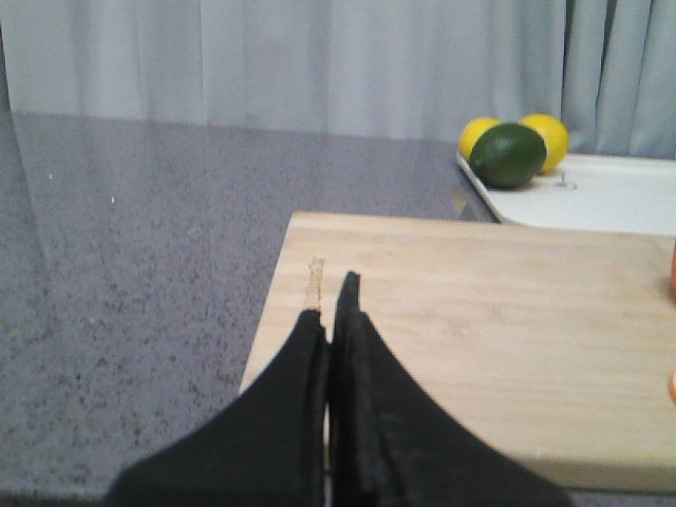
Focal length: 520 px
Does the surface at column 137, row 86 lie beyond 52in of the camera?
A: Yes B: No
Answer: B
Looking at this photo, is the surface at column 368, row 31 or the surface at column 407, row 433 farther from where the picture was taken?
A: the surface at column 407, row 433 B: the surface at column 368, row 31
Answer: B
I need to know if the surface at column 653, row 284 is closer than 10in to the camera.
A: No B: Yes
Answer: A
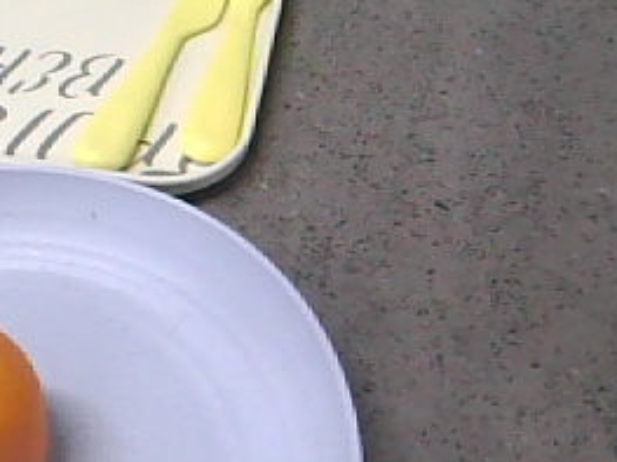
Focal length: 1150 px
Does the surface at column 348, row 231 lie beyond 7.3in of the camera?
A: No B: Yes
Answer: B
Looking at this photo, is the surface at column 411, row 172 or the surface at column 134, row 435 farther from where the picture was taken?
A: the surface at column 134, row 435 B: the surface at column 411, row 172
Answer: B
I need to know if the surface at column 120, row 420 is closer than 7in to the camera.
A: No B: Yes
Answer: A
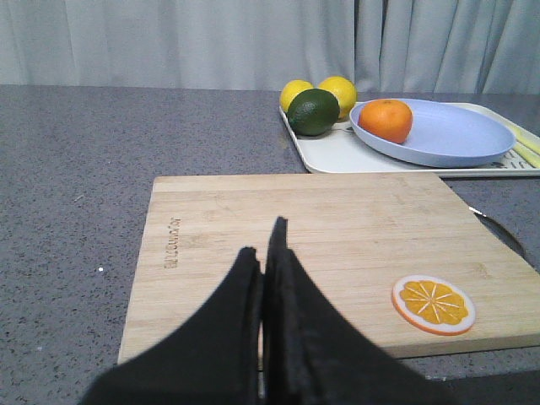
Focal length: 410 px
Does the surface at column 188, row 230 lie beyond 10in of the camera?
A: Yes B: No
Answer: A
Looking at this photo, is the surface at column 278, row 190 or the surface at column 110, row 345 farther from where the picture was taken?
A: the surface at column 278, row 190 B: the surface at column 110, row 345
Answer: A
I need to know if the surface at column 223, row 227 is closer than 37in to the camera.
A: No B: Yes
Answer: B
